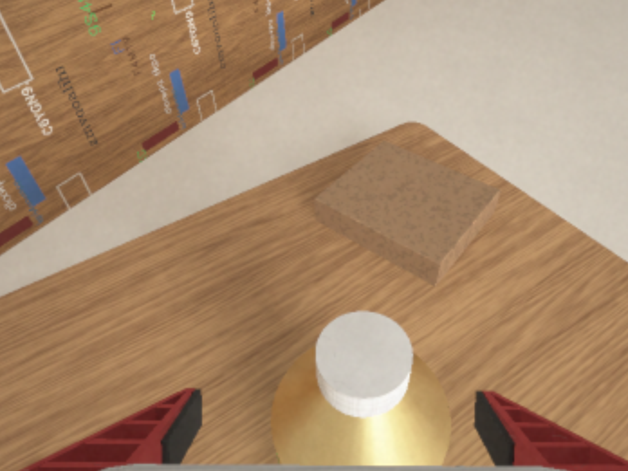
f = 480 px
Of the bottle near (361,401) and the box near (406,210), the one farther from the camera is the box.
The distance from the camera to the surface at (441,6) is 0.689 m.
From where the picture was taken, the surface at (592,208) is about 0.389 m away.
